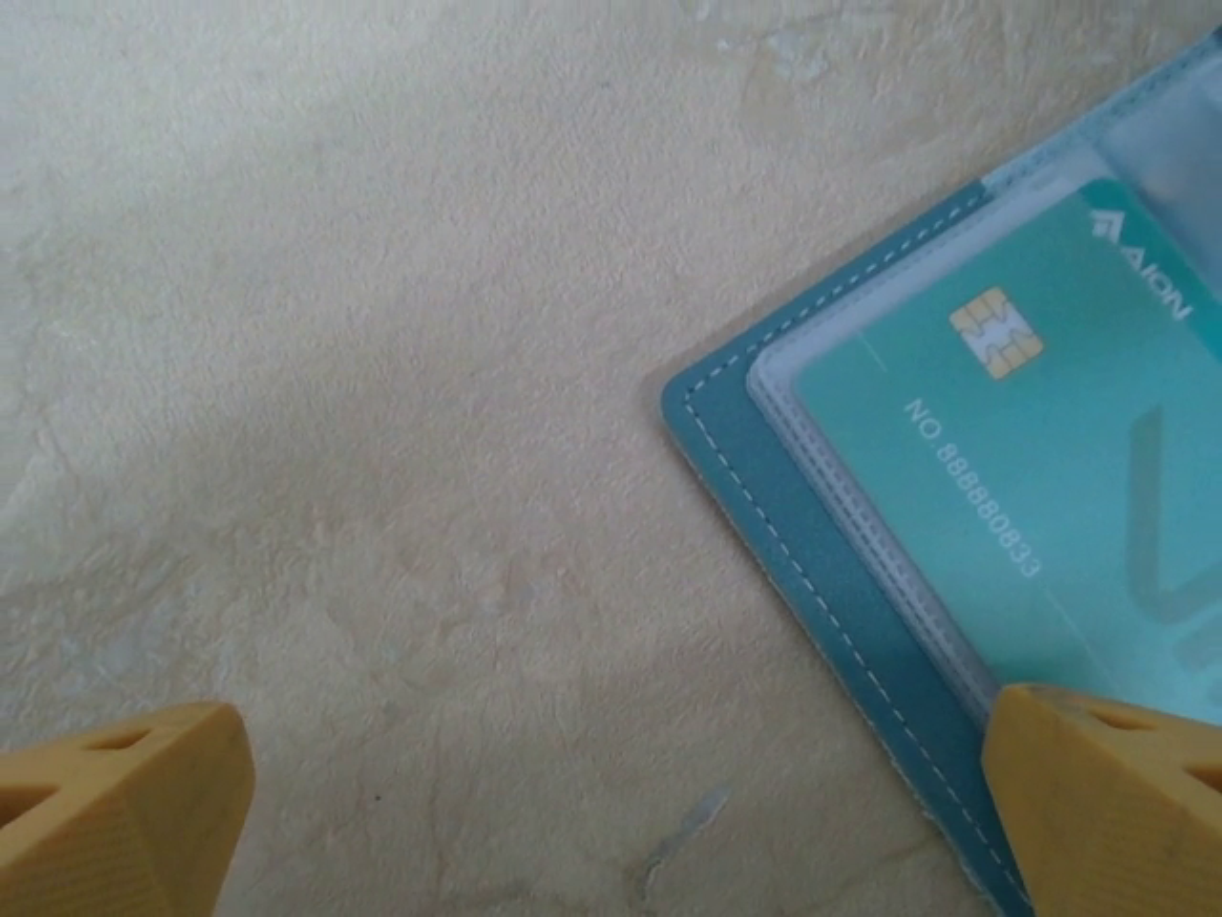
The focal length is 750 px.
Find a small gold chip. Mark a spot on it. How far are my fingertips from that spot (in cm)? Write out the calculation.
Where the fingertips would meet: pixel (609, 725), depth ≈ 9.4 cm
Small gold chip: pixel (993, 335), depth ≈ 10.1 cm
Forward = object depth - fingertip depth = 10.1 - 9.4 = 0.7 cm
Right of the fingertips ≈ 5.3 cm
Down from the fingertips ≈ -5.0 cm
Distance = √(forward² + right² + down²) = √(0.7² + 5.3² + (-5.0)²) = 7.3 cm
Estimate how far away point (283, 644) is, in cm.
11.2
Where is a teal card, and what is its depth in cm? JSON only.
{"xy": [1032, 440], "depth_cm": 9.9}
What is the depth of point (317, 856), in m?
0.107
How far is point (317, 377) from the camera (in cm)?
11.9
